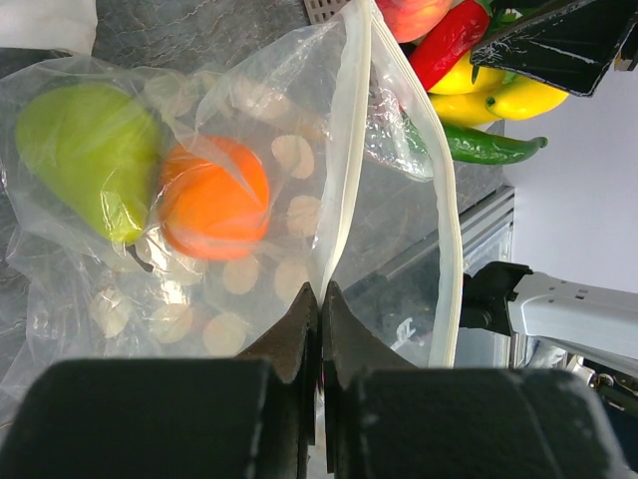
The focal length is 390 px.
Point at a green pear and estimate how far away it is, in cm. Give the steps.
Location: (85, 145)
Edges: (39, 96), (151, 195)
Apparent size = sqrt((151 - 39)**2 + (195 - 96)**2) = 149 px
Physical size ~ 8.3 cm
Distance from the camera = focal length * physical size / apparent size = 390 * 8.3 / 149 = 21.7 cm
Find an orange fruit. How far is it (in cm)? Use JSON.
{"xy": [214, 205], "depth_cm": 22.4}
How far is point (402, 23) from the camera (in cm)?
26.3
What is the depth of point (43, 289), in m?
0.257
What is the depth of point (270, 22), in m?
0.325
